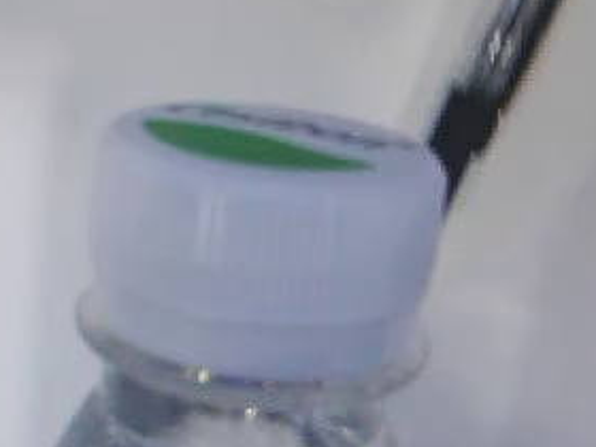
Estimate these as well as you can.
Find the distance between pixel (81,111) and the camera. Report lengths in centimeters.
23.5 cm
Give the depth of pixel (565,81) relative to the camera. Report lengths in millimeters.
232 mm
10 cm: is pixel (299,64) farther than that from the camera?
yes
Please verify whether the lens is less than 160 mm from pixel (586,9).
no
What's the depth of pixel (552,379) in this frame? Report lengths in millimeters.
244 mm
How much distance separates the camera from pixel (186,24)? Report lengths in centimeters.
23.1 cm
